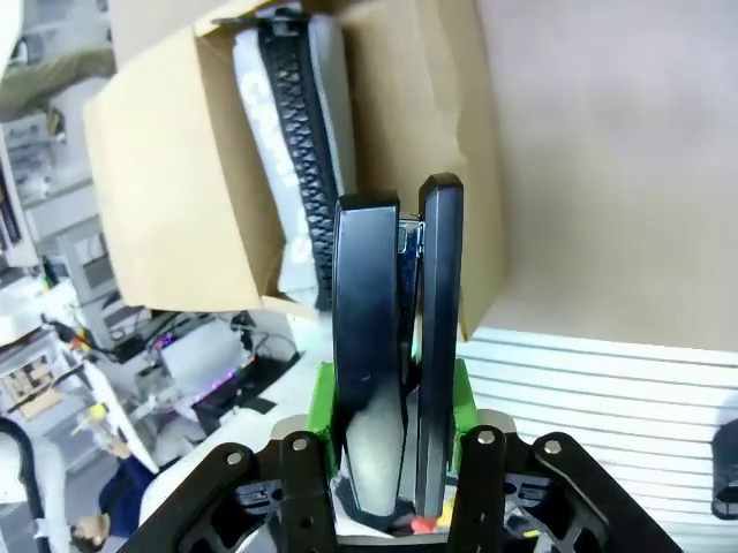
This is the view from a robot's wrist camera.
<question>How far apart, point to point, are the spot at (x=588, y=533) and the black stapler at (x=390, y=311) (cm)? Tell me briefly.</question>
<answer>~7.8 centimeters</answer>
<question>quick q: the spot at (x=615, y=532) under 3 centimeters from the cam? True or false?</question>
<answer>false</answer>
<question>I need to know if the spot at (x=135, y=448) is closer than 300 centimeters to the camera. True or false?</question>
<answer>true</answer>
